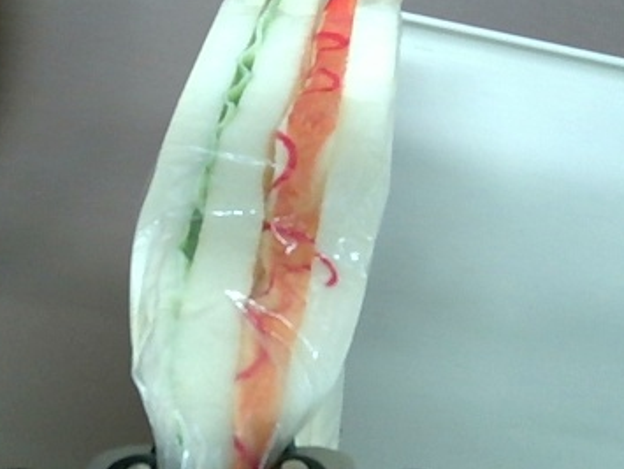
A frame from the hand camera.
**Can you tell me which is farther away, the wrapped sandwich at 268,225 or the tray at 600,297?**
the tray

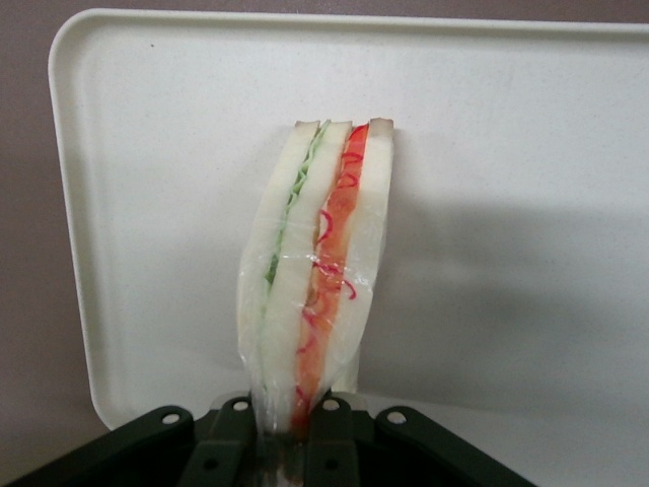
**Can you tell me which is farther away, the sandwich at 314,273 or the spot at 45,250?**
the spot at 45,250

